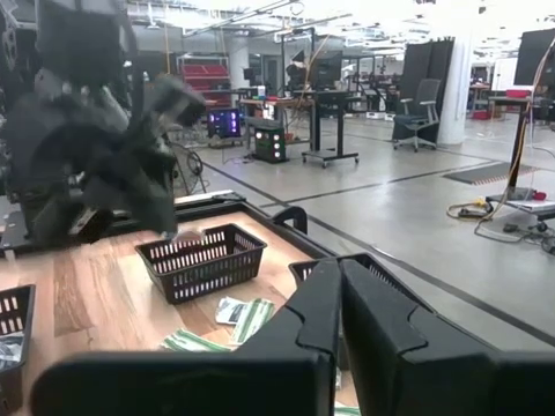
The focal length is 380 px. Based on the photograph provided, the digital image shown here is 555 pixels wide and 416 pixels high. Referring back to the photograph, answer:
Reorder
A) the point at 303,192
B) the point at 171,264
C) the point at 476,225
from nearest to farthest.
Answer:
the point at 171,264
the point at 476,225
the point at 303,192

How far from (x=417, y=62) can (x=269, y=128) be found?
2.061 metres

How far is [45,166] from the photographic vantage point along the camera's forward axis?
0.305 m

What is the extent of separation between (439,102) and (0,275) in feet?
15.989

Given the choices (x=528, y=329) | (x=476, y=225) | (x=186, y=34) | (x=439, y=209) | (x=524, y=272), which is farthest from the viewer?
(x=186, y=34)

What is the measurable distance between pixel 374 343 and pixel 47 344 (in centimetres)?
47.2

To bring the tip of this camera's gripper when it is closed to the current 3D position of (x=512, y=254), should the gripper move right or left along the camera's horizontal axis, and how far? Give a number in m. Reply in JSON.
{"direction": "right", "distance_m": 1.434}

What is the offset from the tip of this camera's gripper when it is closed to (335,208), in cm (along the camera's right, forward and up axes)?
(47.2, 295.7, 1.5)

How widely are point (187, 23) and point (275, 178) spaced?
87.81 inches

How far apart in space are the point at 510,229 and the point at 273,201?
188.3 cm

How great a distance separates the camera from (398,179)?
3.774 meters

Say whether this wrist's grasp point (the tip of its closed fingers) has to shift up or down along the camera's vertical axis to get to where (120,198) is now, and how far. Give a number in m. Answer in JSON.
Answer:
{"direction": "up", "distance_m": 0.028}

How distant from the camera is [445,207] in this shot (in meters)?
2.966

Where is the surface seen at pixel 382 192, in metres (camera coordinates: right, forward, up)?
(1.001, 3.465, 0.149)

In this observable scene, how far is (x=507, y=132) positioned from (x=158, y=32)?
16.663 ft

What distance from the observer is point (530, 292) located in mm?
1771

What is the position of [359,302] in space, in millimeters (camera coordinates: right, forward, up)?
(18, 79, -20)

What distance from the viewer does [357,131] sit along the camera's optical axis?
6.145 m

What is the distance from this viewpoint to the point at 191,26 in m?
4.568

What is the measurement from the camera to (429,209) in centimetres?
296.7

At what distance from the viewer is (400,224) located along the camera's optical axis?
2.686m

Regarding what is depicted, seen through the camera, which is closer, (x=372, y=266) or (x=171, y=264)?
(x=372, y=266)

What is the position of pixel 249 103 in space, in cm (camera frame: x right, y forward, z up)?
(-33.8, 460.9, 128.7)

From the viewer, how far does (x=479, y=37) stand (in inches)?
170.10

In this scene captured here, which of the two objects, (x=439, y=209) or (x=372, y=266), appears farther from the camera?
(x=439, y=209)

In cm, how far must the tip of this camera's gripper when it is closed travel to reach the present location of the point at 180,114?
25.6

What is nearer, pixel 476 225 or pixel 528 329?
pixel 528 329
